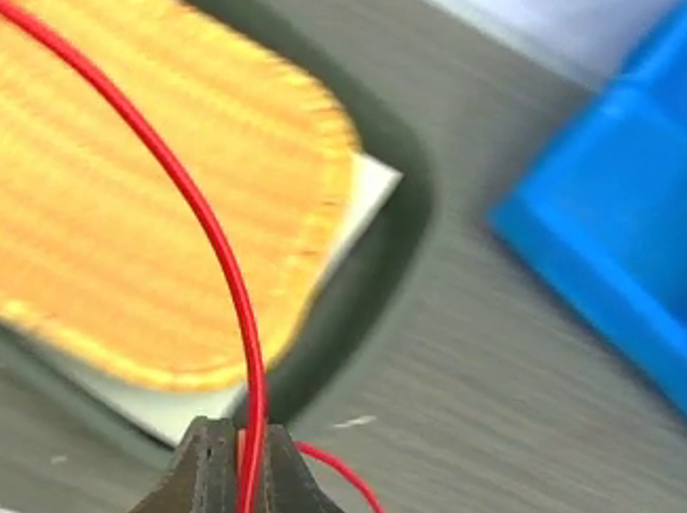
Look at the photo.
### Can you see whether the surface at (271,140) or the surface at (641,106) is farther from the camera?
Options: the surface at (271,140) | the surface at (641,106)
the surface at (641,106)

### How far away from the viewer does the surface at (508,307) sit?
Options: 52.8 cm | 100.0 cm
52.8 cm

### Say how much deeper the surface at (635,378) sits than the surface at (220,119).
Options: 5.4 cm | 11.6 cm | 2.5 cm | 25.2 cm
11.6 cm

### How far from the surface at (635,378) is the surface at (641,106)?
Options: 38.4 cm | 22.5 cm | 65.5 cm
22.5 cm

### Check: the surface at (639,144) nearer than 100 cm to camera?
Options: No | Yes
Yes

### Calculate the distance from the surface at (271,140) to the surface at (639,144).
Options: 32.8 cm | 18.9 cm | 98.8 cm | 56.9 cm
32.8 cm

